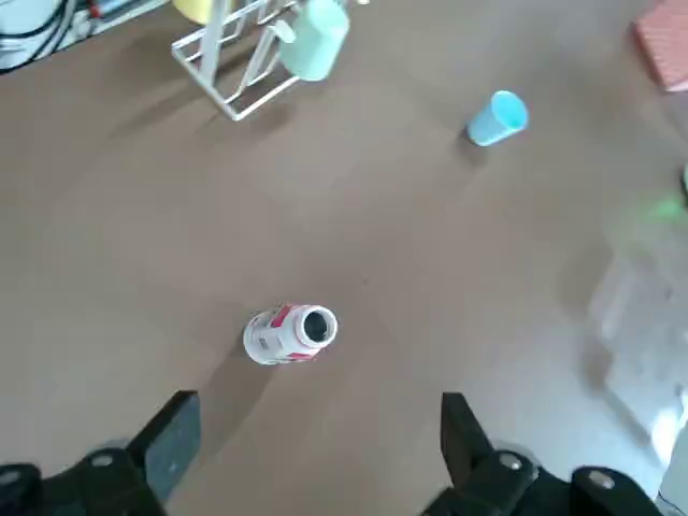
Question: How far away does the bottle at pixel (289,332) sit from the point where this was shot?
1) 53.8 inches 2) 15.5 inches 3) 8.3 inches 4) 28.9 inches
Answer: 2

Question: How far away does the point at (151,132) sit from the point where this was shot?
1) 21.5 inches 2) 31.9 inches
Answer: 1

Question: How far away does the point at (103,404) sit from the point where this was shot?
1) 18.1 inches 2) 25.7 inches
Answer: 1

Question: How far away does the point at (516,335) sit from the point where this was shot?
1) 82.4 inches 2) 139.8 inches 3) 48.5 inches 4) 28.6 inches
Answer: 4

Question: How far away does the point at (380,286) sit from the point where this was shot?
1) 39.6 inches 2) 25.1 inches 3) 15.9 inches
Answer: 2

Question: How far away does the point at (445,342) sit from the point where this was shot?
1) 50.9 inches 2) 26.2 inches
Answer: 2

